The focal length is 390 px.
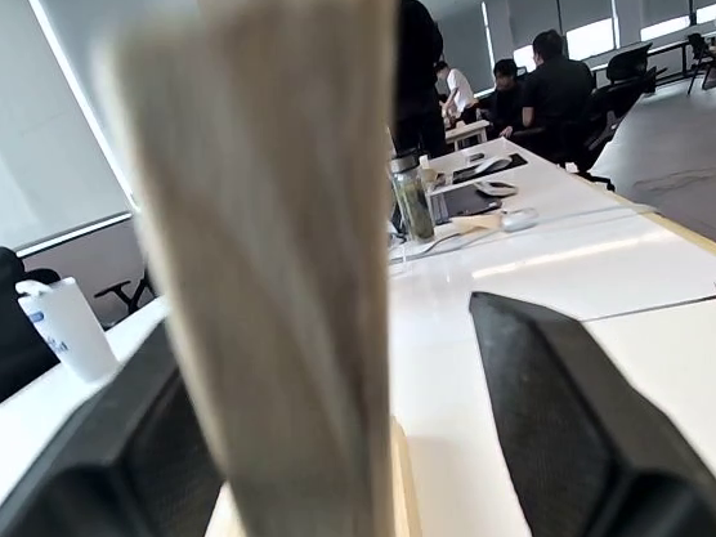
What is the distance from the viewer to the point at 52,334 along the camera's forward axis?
660mm

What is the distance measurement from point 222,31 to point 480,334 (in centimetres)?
7.9

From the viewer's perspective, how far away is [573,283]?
46.4cm

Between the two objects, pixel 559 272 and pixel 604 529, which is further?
pixel 559 272

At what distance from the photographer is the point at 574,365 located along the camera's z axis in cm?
6.2

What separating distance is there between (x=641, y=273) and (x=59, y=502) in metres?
0.527

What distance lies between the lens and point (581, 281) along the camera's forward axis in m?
0.465

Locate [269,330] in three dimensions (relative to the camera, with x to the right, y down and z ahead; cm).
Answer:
(-1.2, 0.9, 5.4)

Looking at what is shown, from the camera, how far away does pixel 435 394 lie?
13.93 inches

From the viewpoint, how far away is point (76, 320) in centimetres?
67.3

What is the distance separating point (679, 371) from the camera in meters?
0.292

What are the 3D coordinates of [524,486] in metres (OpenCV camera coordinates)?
(0.032, 0.042, 0.074)

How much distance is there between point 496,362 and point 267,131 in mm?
67

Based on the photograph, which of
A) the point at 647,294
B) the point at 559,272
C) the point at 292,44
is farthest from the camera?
the point at 559,272

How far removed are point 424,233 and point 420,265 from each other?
13.6 cm

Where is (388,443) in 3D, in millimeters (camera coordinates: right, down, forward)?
(5, 29, 64)

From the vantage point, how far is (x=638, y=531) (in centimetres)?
5.1

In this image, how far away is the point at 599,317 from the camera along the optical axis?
387mm

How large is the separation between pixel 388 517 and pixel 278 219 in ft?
0.182

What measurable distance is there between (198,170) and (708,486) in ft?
0.237

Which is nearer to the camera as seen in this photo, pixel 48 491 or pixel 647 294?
pixel 48 491

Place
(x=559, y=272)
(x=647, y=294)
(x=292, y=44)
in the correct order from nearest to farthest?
(x=292, y=44)
(x=647, y=294)
(x=559, y=272)

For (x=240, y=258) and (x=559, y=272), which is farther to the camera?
(x=559, y=272)
